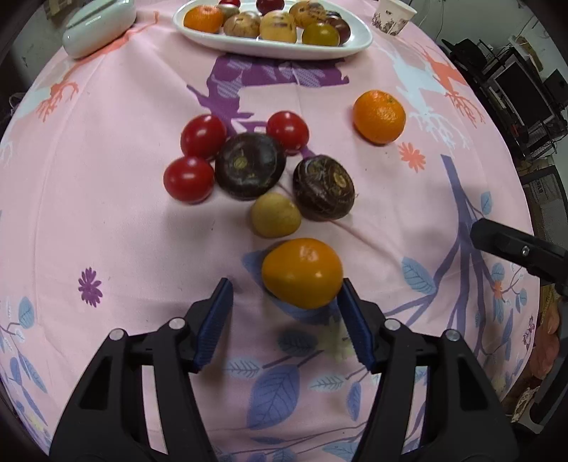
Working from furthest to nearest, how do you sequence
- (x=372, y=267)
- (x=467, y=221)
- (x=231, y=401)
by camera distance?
(x=467, y=221) > (x=372, y=267) > (x=231, y=401)

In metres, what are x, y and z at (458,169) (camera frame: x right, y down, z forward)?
(0.201, -0.066, 0.186)

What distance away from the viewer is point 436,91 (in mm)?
218

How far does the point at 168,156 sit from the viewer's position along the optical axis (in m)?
0.135

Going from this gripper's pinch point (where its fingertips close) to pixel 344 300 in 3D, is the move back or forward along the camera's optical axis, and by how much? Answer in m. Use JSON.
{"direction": "back", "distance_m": 0.026}

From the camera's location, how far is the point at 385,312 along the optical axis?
13.3 centimetres

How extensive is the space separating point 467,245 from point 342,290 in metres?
0.168

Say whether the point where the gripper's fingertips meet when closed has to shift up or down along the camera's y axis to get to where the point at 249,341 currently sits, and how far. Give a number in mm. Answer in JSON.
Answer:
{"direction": "down", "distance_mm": 34}

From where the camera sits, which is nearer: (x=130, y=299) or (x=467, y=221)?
(x=130, y=299)

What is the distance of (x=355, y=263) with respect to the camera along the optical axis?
13.8cm

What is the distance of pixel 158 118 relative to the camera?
0.459ft

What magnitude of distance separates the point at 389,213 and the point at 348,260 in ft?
0.170

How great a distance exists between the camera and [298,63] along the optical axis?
0.179 m

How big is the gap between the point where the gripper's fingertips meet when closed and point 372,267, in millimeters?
63

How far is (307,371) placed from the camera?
0.378 ft

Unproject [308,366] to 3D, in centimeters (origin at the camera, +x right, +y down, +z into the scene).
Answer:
(1.5, 8.8, 11.6)

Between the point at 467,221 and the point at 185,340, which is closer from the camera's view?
the point at 185,340

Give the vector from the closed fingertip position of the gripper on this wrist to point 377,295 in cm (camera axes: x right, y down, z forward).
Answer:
(6.5, 1.3, 0.5)

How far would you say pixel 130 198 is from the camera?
0.123 m

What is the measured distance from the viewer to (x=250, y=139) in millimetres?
121

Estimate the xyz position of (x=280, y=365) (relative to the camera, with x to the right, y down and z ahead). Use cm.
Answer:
(-0.2, 8.5, 11.4)

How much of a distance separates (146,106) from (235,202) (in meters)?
0.124

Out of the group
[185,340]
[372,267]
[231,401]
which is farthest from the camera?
[372,267]

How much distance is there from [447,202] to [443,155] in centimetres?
5.9

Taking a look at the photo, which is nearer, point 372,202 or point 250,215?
point 250,215

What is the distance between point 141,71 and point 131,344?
0.779ft

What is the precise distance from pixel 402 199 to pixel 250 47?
185 mm
